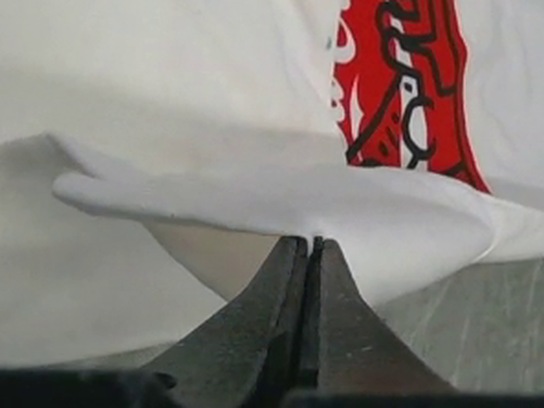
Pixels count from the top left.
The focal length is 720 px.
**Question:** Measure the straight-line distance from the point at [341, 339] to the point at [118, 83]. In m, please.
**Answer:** They're about 0.257 metres apart.

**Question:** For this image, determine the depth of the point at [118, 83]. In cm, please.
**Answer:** I'd estimate 32.5 centimetres.

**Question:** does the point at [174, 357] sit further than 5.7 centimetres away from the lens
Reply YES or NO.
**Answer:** YES

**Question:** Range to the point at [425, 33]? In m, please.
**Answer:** It's 0.487 metres away.

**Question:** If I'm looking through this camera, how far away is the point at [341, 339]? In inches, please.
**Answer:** About 3.6 inches from the camera.

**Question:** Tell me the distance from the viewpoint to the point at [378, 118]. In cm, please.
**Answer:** Close to 45.1 centimetres.

